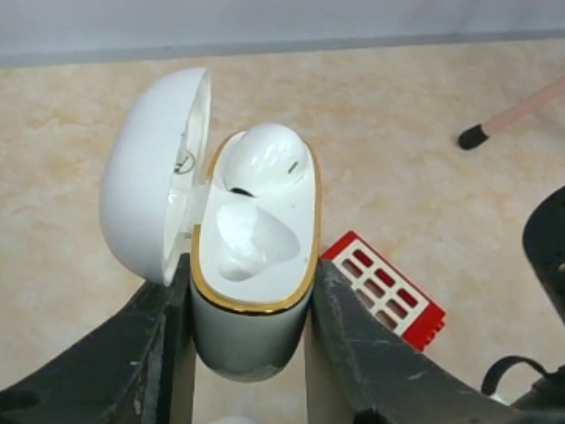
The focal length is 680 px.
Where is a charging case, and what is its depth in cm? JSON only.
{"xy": [170, 211], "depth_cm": 11.2}
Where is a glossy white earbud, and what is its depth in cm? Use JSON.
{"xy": [266, 164], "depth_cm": 13.1}
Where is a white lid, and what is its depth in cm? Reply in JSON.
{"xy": [156, 156], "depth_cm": 11.1}
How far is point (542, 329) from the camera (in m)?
0.556
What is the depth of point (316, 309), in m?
0.117
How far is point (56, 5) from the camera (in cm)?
60.5
